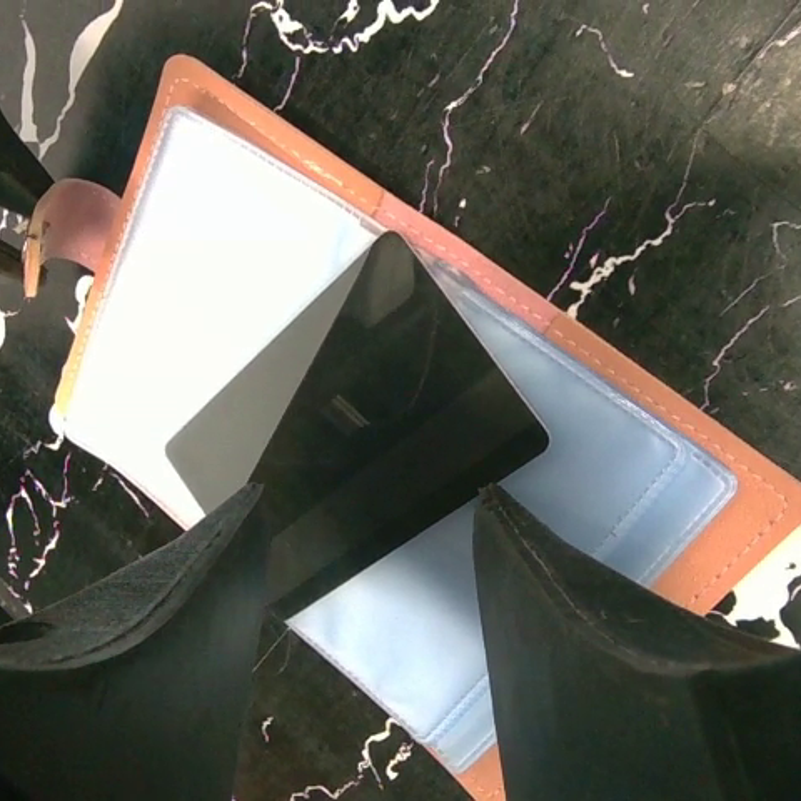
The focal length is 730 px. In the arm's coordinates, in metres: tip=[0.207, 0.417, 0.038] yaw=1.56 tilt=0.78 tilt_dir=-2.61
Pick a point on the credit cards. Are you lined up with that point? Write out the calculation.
Credit cards: pixel (406, 401)
Going straight down, the gripper lands at: (395, 481)
Gap right in the image ≈ 0.002 m
Gap up in the image ≈ 0.018 m
Image right, in the arm's axes = (cos(yaw), sin(yaw)) = (cos(1.56), sin(1.56)) = (0.011, 1.000)
Image up, in the arm's axes = (-sin(yaw), cos(yaw)) = (-1.000, 0.011)
Move = gap right * image right + gap up * image up = 0.002 * (0.011, 1.000) + 0.018 * (-1.000, 0.011) = (-0.018, 0.002) m
Target = tip + move = (0.207, 0.417) + (-0.018, 0.002) = (0.189, 0.419) m
Length of the move = sqrt((-0.018)^2 + 0.002^2) = 0.018 m
Lined up (within 0.02 m)? 0.018 < 0.02, so yes
